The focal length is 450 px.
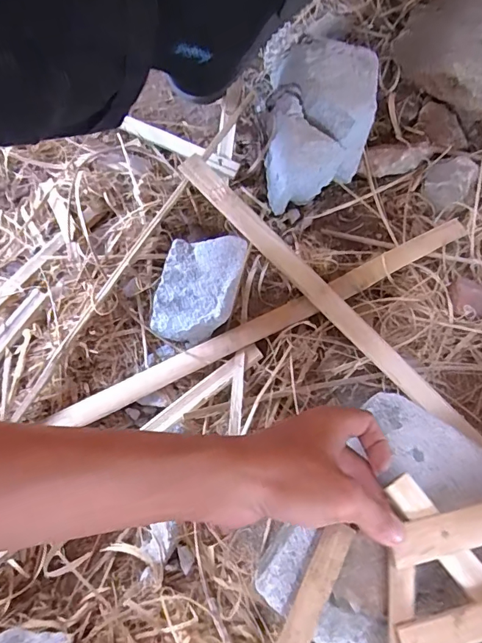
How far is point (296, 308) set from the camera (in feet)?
1.55

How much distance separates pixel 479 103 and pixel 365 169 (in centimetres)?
15.1

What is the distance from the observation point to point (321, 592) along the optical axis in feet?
1.02

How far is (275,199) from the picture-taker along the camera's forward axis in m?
0.52

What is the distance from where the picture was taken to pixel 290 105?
50.4 cm

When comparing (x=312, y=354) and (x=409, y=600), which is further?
(x=312, y=354)

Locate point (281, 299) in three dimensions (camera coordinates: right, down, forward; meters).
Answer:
(0.045, -0.024, 0.499)

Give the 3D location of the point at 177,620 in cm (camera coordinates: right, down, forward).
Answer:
(-5.5, 25.8, 39.3)

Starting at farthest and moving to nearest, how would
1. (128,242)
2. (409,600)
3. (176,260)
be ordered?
1. (128,242)
2. (176,260)
3. (409,600)

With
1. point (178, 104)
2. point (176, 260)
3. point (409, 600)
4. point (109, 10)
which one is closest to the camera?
point (409, 600)

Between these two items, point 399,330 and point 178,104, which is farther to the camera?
point 178,104

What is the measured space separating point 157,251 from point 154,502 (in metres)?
0.30

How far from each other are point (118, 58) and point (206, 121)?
0.25m

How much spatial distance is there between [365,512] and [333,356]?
224 mm

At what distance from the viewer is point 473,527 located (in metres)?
0.31

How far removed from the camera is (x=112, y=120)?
0.41 m

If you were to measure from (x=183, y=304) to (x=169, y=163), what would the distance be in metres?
0.19

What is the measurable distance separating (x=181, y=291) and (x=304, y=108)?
26.0 centimetres

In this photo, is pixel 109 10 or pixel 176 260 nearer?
pixel 109 10

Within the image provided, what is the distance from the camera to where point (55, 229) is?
501 mm

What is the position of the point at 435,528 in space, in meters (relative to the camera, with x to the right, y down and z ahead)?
(0.130, 0.138, 0.303)

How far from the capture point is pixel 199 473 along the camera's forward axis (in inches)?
10.01

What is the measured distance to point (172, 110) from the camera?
1.906 feet
